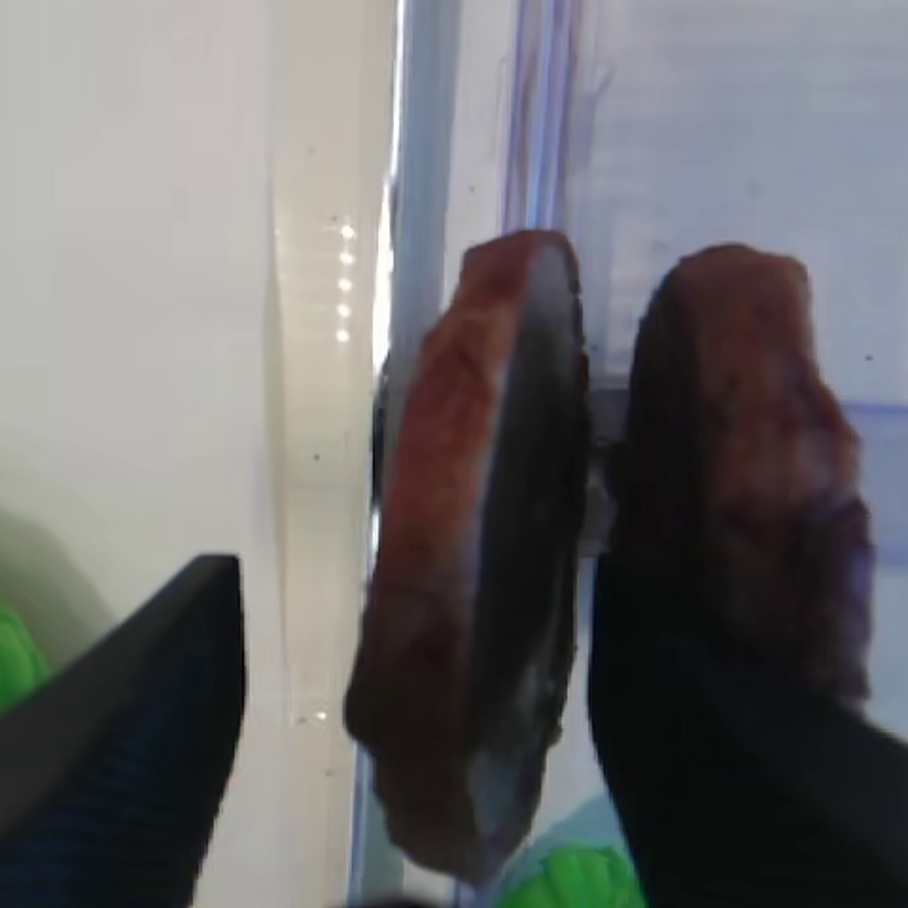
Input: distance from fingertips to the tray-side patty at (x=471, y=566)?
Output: 2.6 cm
